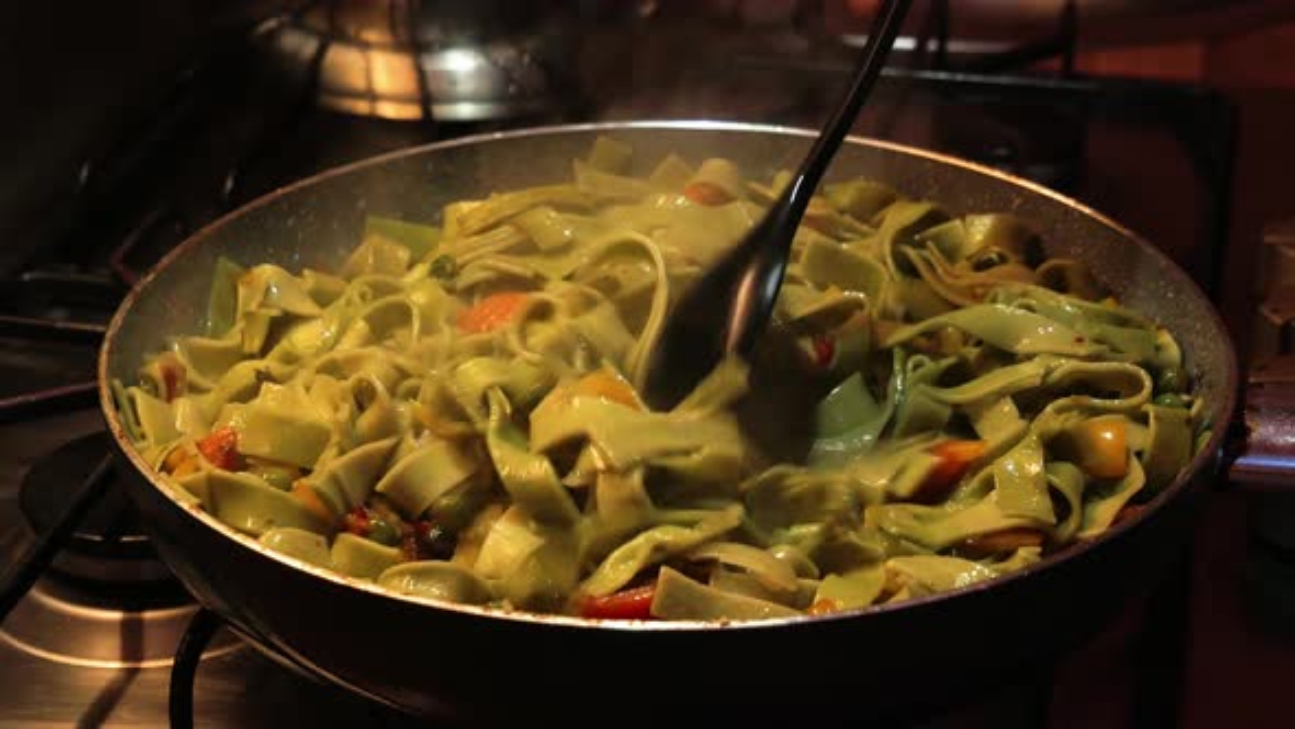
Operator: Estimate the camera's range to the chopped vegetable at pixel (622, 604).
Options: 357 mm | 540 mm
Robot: 540 mm
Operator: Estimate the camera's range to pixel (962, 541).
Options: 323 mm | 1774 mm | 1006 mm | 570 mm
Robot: 570 mm
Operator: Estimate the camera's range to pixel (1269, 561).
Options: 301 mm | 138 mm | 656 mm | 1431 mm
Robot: 656 mm
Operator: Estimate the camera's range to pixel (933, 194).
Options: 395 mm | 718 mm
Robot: 718 mm
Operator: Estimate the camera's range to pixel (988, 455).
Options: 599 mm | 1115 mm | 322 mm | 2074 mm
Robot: 599 mm
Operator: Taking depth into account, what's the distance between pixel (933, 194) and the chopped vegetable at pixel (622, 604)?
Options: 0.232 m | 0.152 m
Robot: 0.232 m
